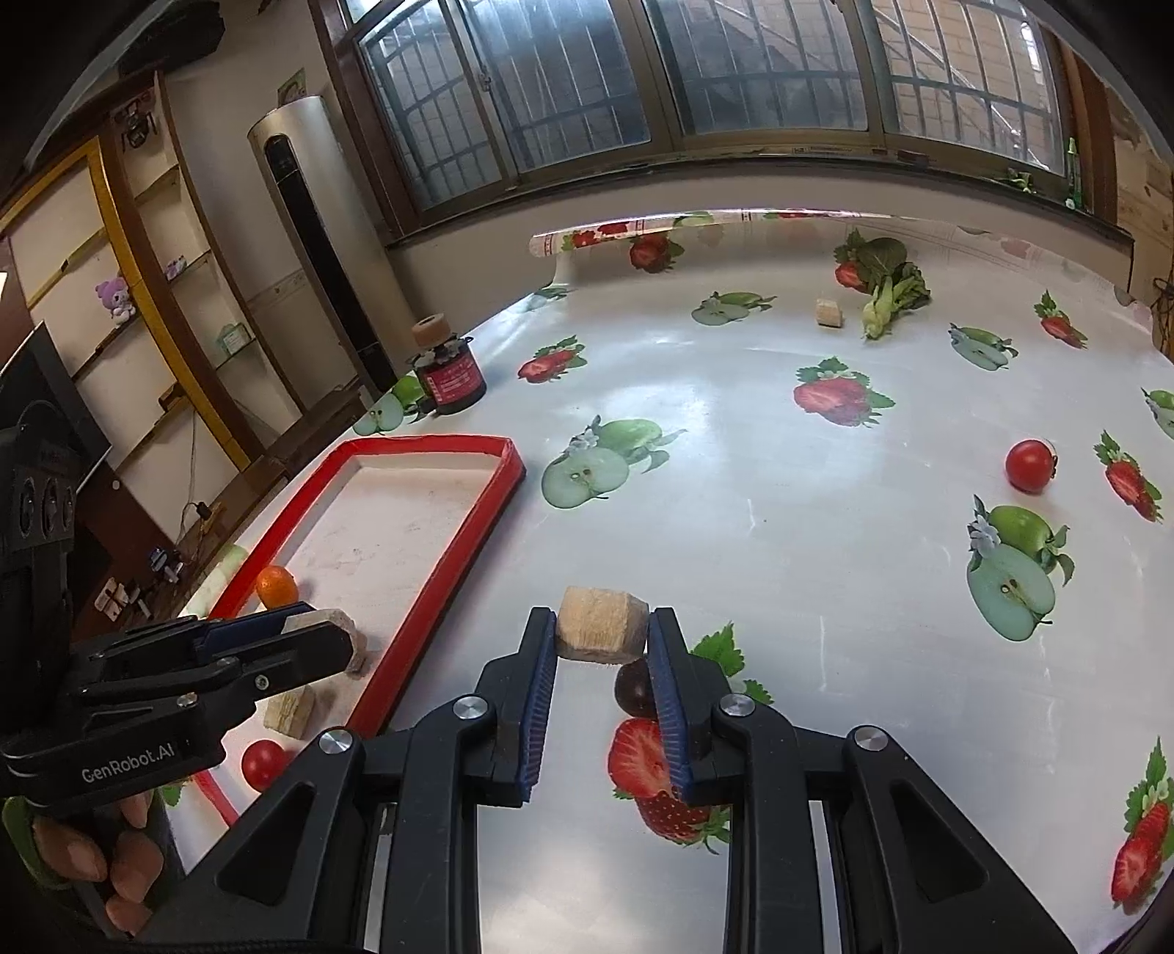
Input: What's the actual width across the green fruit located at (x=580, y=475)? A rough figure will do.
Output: 2 in
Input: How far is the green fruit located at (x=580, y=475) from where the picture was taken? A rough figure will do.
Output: 12 in
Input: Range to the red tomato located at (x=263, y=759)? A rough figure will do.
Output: 6 in
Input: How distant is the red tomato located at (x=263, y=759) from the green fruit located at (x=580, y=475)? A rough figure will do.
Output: 10 in
